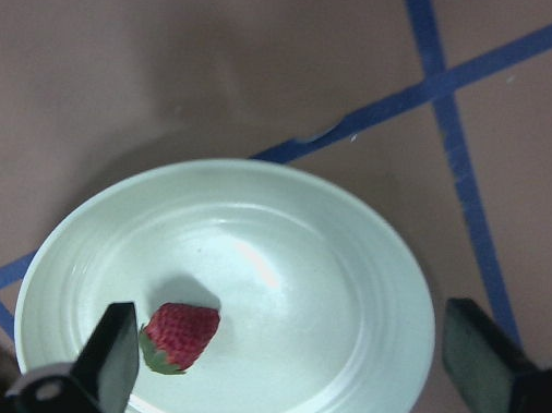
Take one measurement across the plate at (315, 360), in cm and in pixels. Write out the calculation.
Physical span ≈ 18.6 cm
Opposite edges: (18, 303), (430, 303)
Apparent span = 430 - 18 = 412 px
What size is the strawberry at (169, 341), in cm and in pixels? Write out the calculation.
Physical span ≈ 3.5 cm
Opposite edges: (148, 365), (201, 307)
Apparent span = sqrt((201 - 148)^2 + (365 - 307)^2) = 79 px
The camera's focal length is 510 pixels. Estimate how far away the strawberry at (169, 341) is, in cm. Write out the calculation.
Distance from the camera = focal length * physical span / apparent span = 510 * 3.5 / 79 = 22.6 cm
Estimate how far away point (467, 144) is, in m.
0.226
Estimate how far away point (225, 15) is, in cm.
20.3
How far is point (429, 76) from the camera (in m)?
0.213
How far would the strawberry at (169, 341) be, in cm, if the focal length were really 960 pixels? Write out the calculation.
Distance from the camera = focal length * physical span / apparent span = 960 * 3.5 / 79 = 42.5 cm
